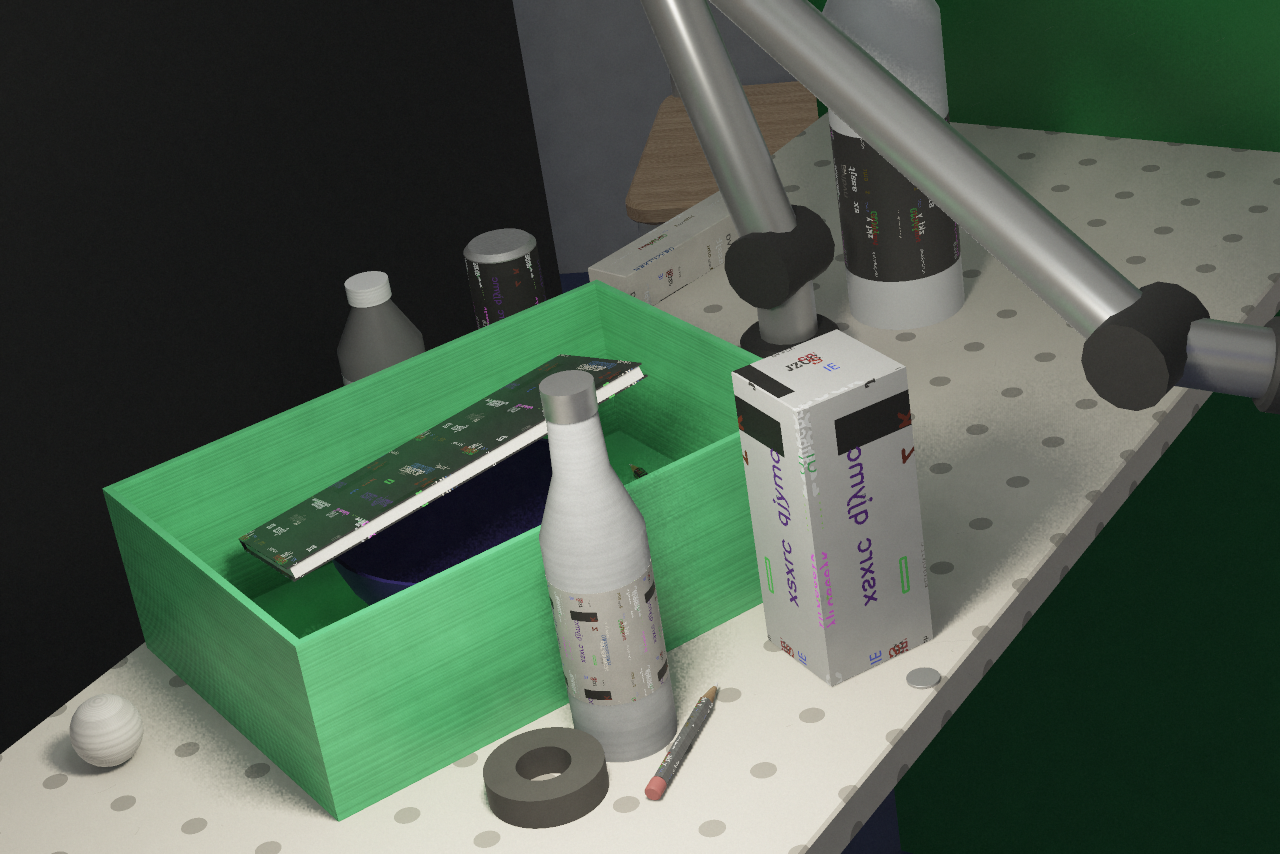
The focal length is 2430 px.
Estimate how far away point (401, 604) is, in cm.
135.8
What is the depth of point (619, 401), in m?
1.727
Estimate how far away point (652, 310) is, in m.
1.639
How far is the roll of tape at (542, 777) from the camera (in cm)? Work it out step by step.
Real size ≈ 6.8 cm
Edge pixels: (486, 789), (606, 765)
Apparent size = √((606 - 486)² + (789 - 765)²) = 122 px
Distance = focal length × real size / apparent size = 2430 × 6.8 / 122 = 135.4 cm
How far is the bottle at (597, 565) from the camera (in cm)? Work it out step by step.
Real size ≈ 5.9 cm
Edge pixels: (546, 574), (650, 557)
Apparent size = √((650 - 546)² + (574 - 557)²) = 105 px
Distance = focal length × real size / apparent size = 2430 × 5.9 / 105 = 136.5 cm
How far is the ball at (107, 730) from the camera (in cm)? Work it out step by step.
Real size ≈ 4.3 cm
Edge pixels: (69, 730), (142, 730)
Apparent size = 142 - 69 = 73 px
Distance = focal length × real size / apparent size = 2430 × 4.3 / 73 = 143.1 cm
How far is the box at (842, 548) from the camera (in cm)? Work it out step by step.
Real size ≈ 20.0 cm
Edge pixels: (814, 338), (860, 672)
Apparent size = √((860 - 814)² + (672 - 338)²) = 337 px
Distance = focal length × real size / apparent size = 2430 × 20.0 / 337 = 144.2 cm
